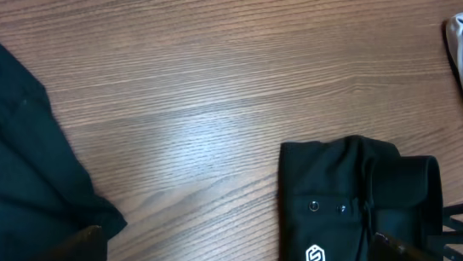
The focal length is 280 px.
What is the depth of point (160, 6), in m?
0.346
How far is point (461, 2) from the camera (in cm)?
48.5
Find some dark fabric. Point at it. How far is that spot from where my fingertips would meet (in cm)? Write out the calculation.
Where the fingertips would meet: pixel (236, 242), depth ≈ 9.5 cm
Dark fabric: pixel (352, 173), depth ≈ 35.3 cm
Ahead = object depth - fingertip depth = 35.3 - 9.5 = 25.8 cm
Right of the fingertips ≈ 14.6 cm
Down from the fingertips ≈ 0.4 cm
Total distance = sqrt(ahead^2 + right^2 + down^2) = sqrt(25.8^2 + 14.6^2 + 0.4^2) = 29.6 cm
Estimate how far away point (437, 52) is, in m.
0.460
